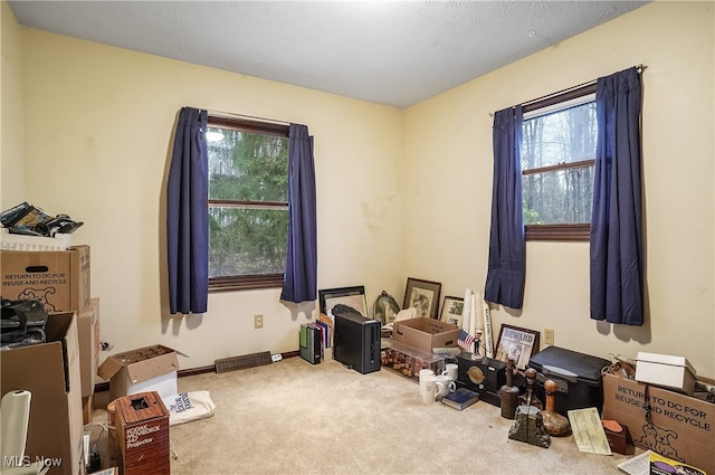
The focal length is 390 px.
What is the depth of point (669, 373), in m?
2.023
